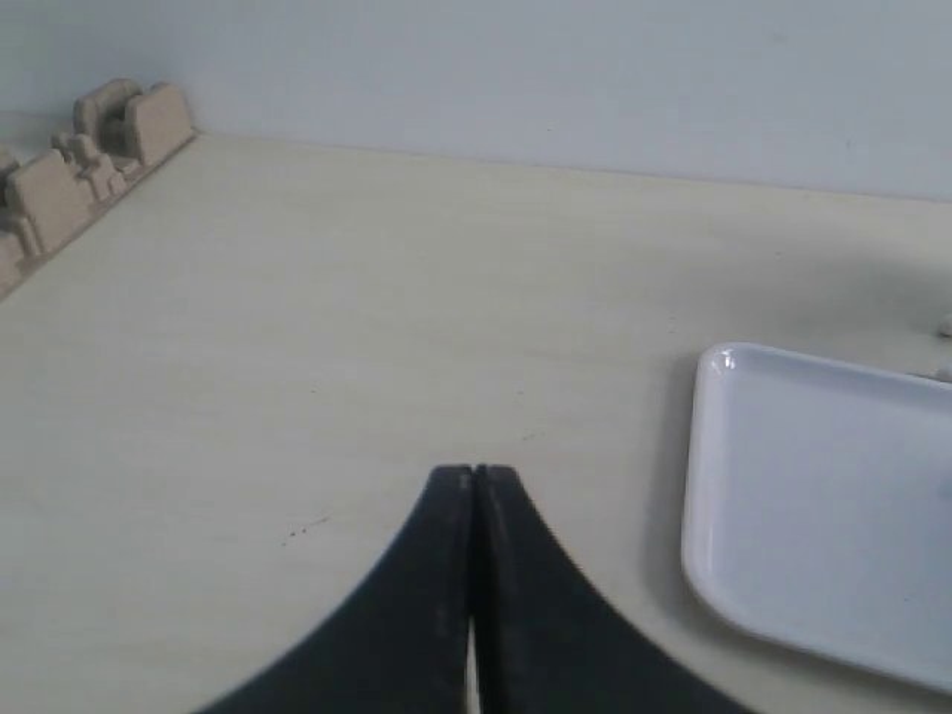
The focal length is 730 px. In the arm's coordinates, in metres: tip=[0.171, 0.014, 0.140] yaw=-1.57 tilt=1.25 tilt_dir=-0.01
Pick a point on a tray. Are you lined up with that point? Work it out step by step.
Tray: pixel (818, 507)
Going straight down, the gripper lands: below the picture
Error right in the picture ≈ 0.168 m
Error up in the picture ≈ 0.146 m
Picture right, in the arm's axes = (cos(yaw), sin(yaw)) = (cos(-1.57), sin(-1.57)) = (0.001, -1.000)
Picture up, in the arm's axes = (-sin(yaw), cos(yaw)) = (1.000, 0.001)
Move = error right * picture right + error up * picture up = 0.168 * (0.001, -1.000) + 0.146 * (1.000, 0.001) = (0.146, -0.168) m
Target = tip + move = (0.171, 0.014) + (0.146, -0.168) = (0.317, -0.154) m
Length of the move = sqrt(0.146^2 + (-0.168)^2) = 0.223 m
Lined up (within 0.02 m)? 0.223 >= 0.02, so no
